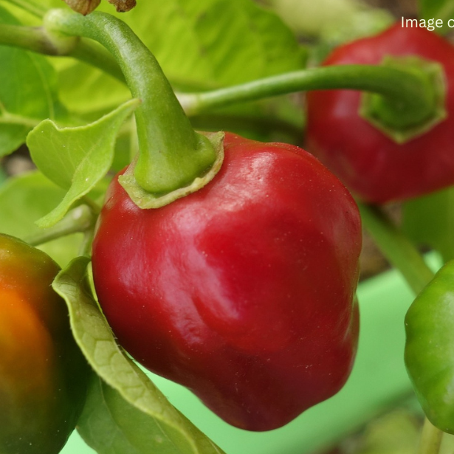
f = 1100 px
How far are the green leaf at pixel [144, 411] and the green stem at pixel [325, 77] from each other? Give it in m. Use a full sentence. distance from the green leaf at pixel [144, 411] to the green stem at pixel [325, 77] is roughly 0.074 m
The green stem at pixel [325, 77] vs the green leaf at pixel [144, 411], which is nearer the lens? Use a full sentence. Of the green stem at pixel [325, 77] and the green leaf at pixel [144, 411], nearest the camera position is the green leaf.
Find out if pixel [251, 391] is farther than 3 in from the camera yes
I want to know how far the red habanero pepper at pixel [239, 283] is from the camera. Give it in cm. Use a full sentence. The red habanero pepper at pixel [239, 283] appears at a camera distance of 16.1 cm.
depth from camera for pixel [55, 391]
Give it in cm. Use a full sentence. Measured from the camera, pixel [55, 391] is 16.6 cm away.
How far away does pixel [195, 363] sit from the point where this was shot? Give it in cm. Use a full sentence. Pixel [195, 363] is at a depth of 17.2 cm.
